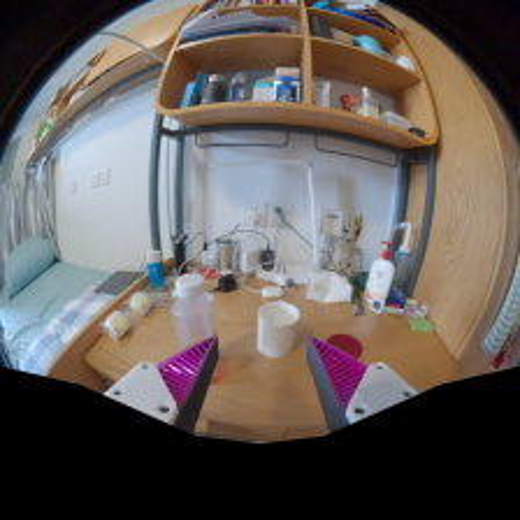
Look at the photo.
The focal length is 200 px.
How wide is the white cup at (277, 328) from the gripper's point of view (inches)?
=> 3 inches.
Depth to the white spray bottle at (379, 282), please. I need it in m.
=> 0.51 meters.
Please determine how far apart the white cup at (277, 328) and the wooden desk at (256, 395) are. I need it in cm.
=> 12 centimeters.
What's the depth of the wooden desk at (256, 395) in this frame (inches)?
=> 11 inches.
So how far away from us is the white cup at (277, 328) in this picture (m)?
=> 0.33 meters.
